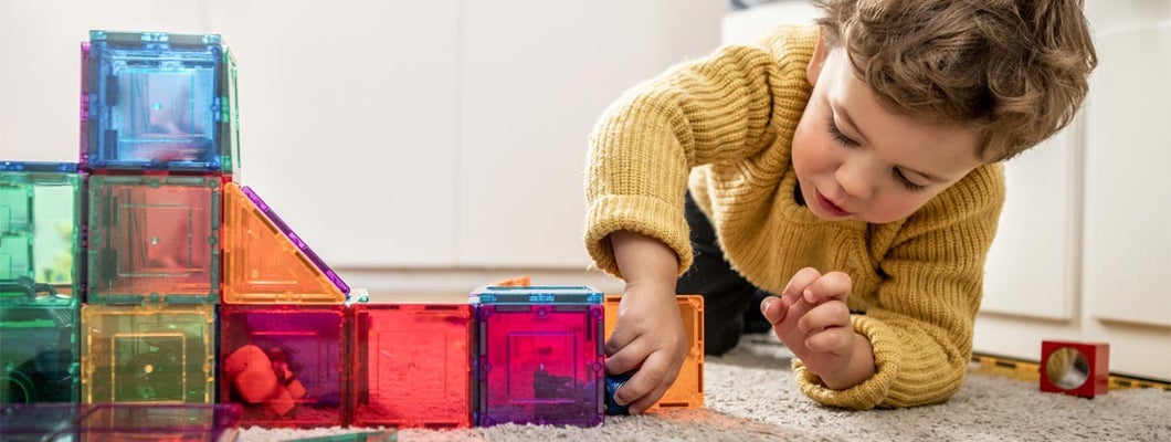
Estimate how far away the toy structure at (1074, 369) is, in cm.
94.4
